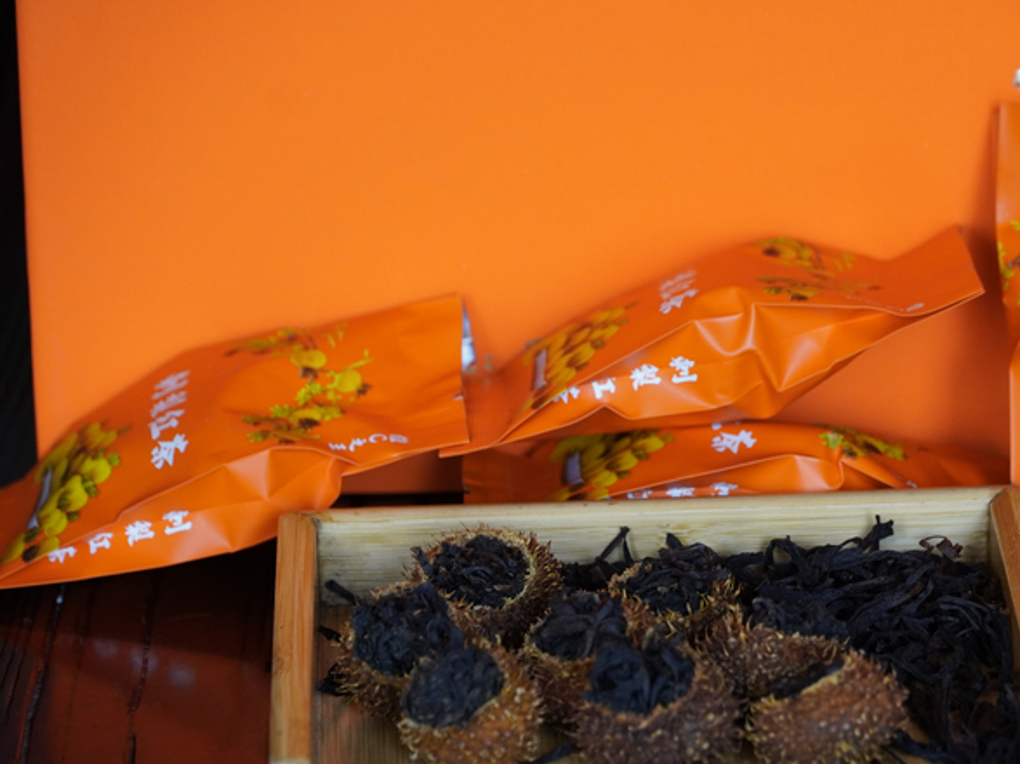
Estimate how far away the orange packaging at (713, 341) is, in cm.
124.5
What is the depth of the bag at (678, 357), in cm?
124.5
